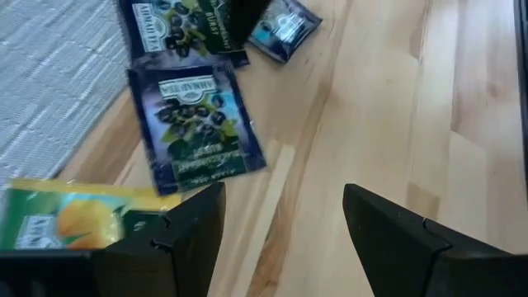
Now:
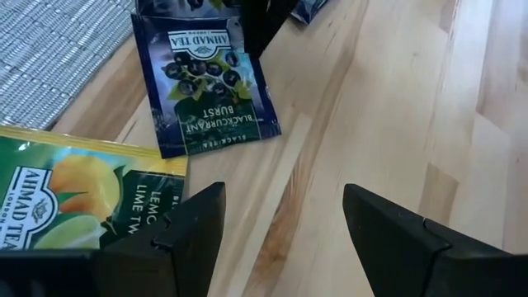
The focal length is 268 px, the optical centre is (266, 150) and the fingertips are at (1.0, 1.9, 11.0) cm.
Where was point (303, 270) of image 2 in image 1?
[295, 290]
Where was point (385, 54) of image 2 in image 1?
[360, 83]
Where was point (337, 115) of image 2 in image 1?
[318, 144]
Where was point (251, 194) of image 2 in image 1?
[241, 223]
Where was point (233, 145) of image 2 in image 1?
[222, 179]
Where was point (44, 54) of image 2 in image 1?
[48, 110]
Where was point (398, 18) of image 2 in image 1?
[370, 50]
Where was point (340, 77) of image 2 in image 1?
[319, 108]
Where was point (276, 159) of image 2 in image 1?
[263, 189]
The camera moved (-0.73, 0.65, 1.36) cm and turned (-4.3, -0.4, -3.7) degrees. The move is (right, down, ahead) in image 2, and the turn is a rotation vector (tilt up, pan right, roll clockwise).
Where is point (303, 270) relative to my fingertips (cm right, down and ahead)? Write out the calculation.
Match in image 1: (295, 290)
Lens distortion: small
Corrected for the turn = (295, 290) rotated by (4.3, 0.4, 3.7) degrees = (288, 267)
Disparity in x = 288 - 303 = -15 px
Pixels from centre = 288 - 266 = 22 px
Depth = (focal length · move right - pixels from centre · move ahead) / disparity = (268 · (-0.73) - 22 · 1.36) / (-15) = (-195.64 - 29.92) / (-15) = -225.56 / (-15) = 15.0 cm
Right of the camera = (x - centre x) · depth / focal length = (303 - 266) · 15.0 / 268 = 2.1 cm
Down from the camera = (y - centre y) · depth / focal length = (270 - 150) · 15.0 / 268 = 6.7 cm
Offset = (right, down, depth) - fingertips = (2.1, 6.7, 15.0) - (1.0, 1.9, 11.0) = (1.1, 4.8, 4.0) cm
Between the fingers? no
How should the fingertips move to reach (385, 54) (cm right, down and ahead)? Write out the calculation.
Match in image 1: (360, 83)
Lens distortion: small
Corrected for the turn = (360, 83) rotated by (4.3, 0.4, 3.7) degrees = (369, 67)
Disparity in x = 369 - 385 = -16 px
Pixels from centre = 369 - 266 = 103 px
Depth = (focal length · move right - pixels from centre · move ahead) / disparity = (268 · (-0.73) - 103 · 1.36) / (-16) = (-195.64 - 140.08) / (-16) = -335.72 / (-16) = 21.0 cm
Right of the camera ≈ 9.5 cm
Down from the camera ≈ -7.6 cm
Offset = (right, down, depth) - fingertips = (9.5, -7.6, 21.0) - (1.0, 1.9, 11.0) = (8.5, -9.5, 10.0) cm
Between the fingers? no
